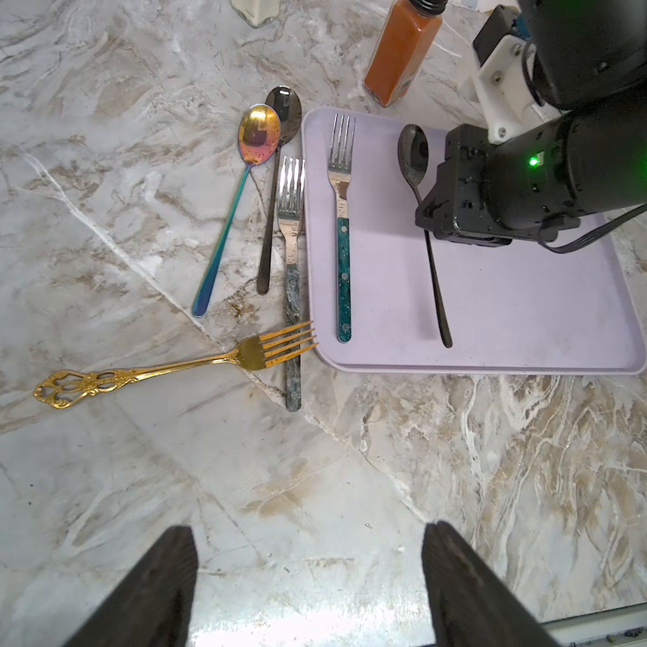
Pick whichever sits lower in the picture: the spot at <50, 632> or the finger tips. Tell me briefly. In the picture, the spot at <50, 632> appears lower than the finger tips.
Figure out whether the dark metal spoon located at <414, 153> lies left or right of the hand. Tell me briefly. Right, I think.
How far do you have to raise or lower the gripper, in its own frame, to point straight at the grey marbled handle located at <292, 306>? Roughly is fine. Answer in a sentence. Move 3 cm down.
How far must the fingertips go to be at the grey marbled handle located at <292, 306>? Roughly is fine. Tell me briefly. Estimated at 23 cm.
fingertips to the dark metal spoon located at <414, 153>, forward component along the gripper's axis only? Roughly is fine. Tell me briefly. Roughly 33 cm.
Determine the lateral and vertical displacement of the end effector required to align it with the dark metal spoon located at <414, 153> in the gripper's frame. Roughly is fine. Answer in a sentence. Move the gripper 10 cm right and 8 cm up.
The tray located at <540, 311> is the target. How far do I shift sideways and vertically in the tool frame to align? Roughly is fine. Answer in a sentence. The alignment correction needed for the tray located at <540, 311> in the gripper's own frame is 24 cm right and 6 cm down.
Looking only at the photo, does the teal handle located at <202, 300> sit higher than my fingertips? Yes.
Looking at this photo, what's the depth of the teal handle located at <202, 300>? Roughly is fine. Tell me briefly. About 30 cm from the camera.
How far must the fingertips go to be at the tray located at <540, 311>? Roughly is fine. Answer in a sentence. It measures 38 cm.
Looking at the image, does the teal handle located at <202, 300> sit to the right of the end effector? no
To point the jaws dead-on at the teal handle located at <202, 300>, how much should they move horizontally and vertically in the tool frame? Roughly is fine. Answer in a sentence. Aligning the claw with the teal handle located at <202, 300> in the gripper's frame takes 9 cm left and 2 cm down.
